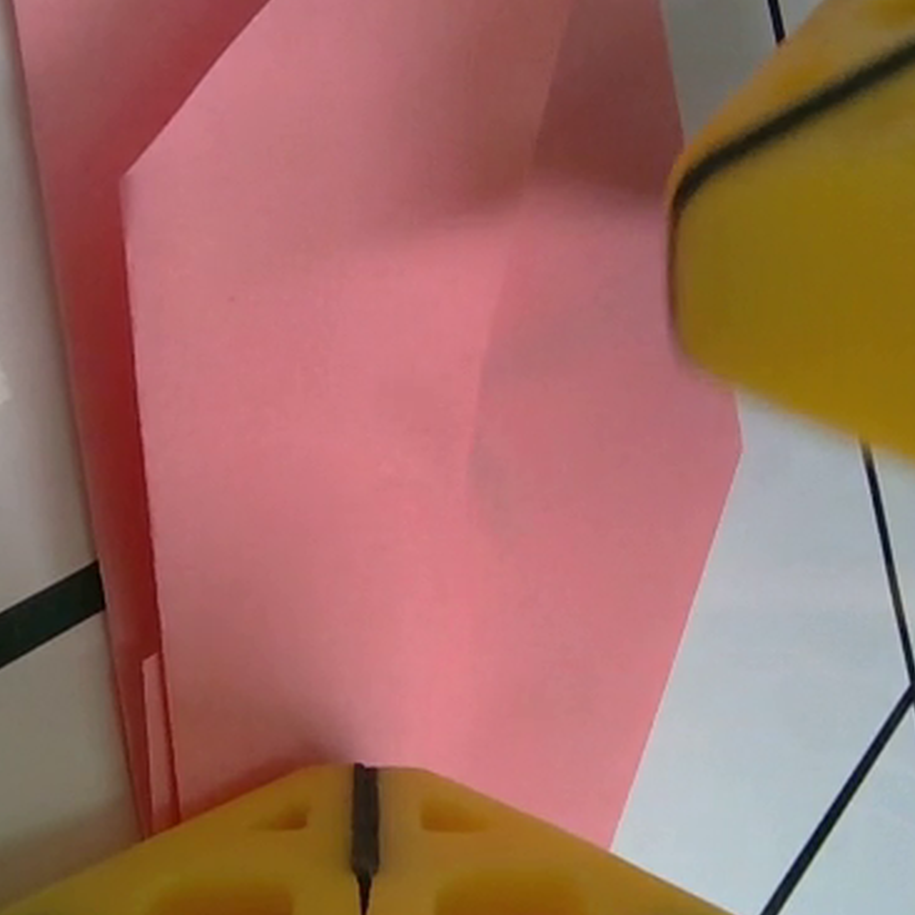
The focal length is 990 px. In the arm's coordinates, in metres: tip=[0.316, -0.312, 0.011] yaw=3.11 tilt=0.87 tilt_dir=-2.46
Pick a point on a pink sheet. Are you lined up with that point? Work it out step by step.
Pink sheet: pixel (407, 522)
Spot straight below the gripper: (329, 806)
Gap right in the image ~ 0.009 m
Gap up in the image ~ 0.028 m
Image right, in the arm's axes = (cos(yaw), sin(yaw)) = (cos(3.11), sin(3.11)) = (-1.000, 0.032)
Image up, in the arm's axes = (-sin(yaw), cos(yaw)) = (-0.032, -1.000)
Move = gap right * image right + gap up * image up = 0.009 * (-1.000, 0.032) + 0.028 * (-0.032, -1.000) = (-0.010, -0.028) m
New position = tip + move = (0.316, -0.312) + (-0.010, -0.028) = (0.306, -0.340) m
Distance to move = sqrt((-0.010)**2 + (-0.028)**2) = 0.030 m
Lined up (within 0.02 m)? 0.030 >= 0.02, so no
